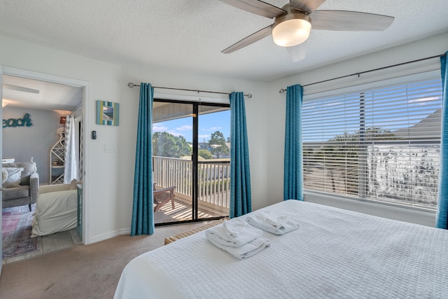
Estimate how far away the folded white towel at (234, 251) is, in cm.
119.7
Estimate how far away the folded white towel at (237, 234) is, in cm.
131.5
